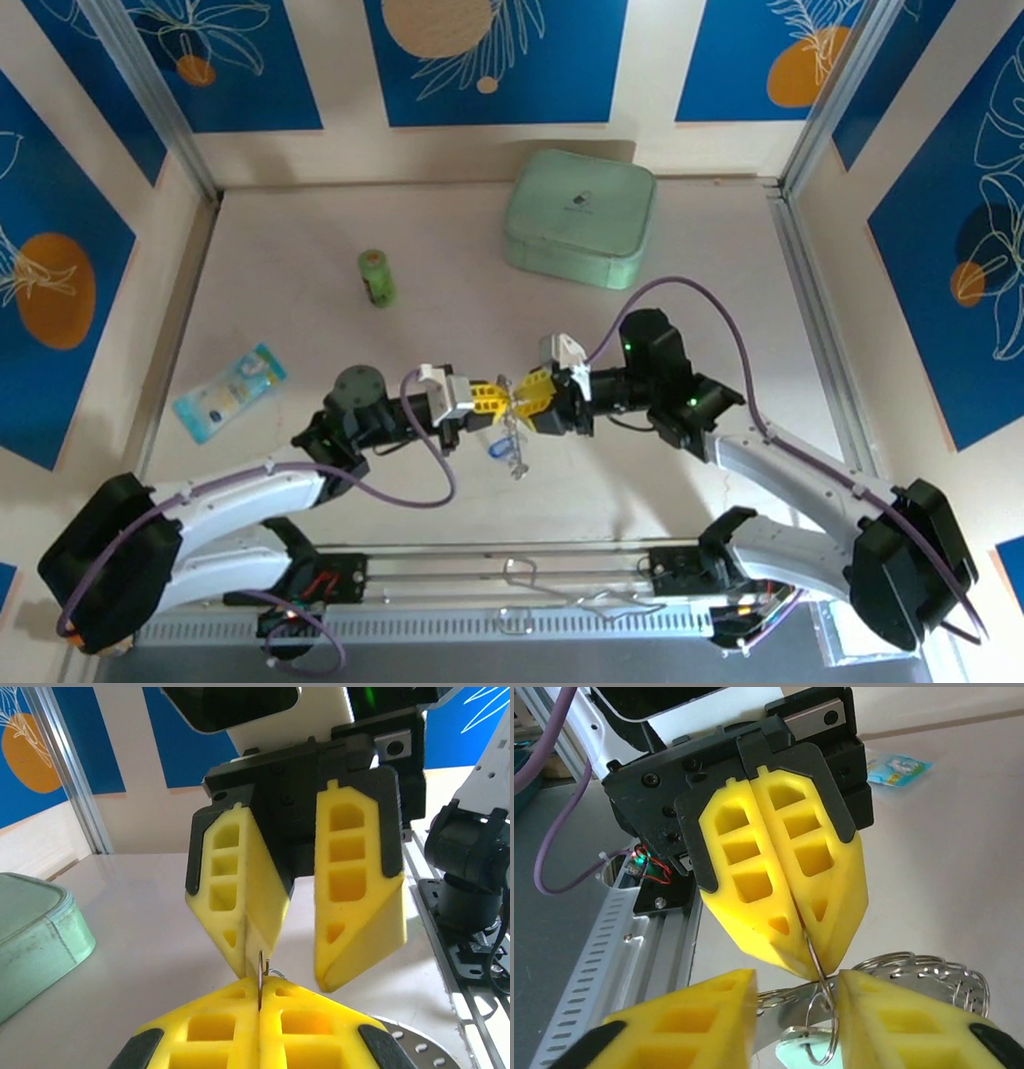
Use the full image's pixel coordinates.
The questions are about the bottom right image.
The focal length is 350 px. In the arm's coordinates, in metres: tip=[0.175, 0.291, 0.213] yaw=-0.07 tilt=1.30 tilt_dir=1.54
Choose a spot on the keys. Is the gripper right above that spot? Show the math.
Keys: at (796, 1059)
Where the gripper would land: (802, 1004)
Offset right in the image ≈ -0.004 m
Offset up in the image ≈ -0.008 m
Image right, in the arm's axes = (cos(yaw), sin(yaw)) = (cos(-0.07), sin(-0.07)) = (0.998, -0.070)
Image up, in the arm's axes = (-sin(yaw), cos(yaw)) = (0.070, 0.998)
Move = offset right × image right + offset up × image up = -0.004 × (0.998, -0.070) + (-0.008) × (0.070, 0.998) = (-0.005, -0.008) m
Target = tip + move = (0.175, 0.291) + (-0.005, -0.008) = (0.170, 0.283) m
Length of the move = √((-0.005)² + (-0.008)²) = 0.009 m
Lined up (within 0.02 m)? 0.009 < 0.02, so yes
